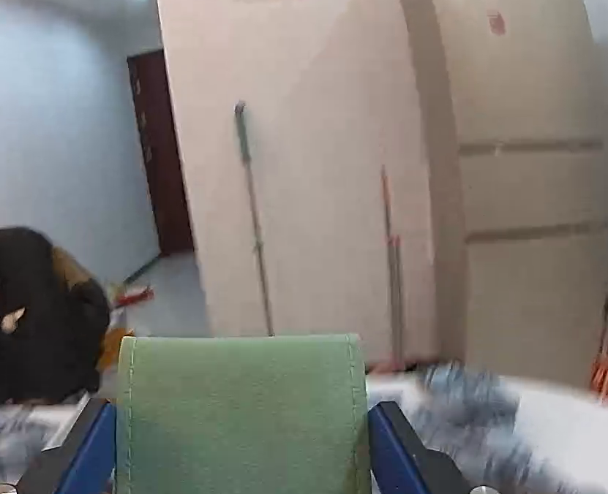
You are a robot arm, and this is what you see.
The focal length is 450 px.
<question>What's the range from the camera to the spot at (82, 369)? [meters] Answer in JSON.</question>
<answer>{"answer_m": 1.46}</answer>
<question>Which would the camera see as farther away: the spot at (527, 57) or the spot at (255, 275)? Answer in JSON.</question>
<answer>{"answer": "spot at (255, 275)"}</answer>
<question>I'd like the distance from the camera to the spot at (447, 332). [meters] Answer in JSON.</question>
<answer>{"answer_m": 1.56}</answer>
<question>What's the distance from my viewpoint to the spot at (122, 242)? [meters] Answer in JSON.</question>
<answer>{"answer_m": 3.71}</answer>
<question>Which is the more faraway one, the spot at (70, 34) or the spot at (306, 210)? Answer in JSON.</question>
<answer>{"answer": "spot at (70, 34)"}</answer>
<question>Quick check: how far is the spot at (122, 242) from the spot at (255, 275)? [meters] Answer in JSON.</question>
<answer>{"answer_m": 2.37}</answer>
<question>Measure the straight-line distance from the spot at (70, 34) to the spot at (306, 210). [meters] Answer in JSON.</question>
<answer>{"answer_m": 2.80}</answer>
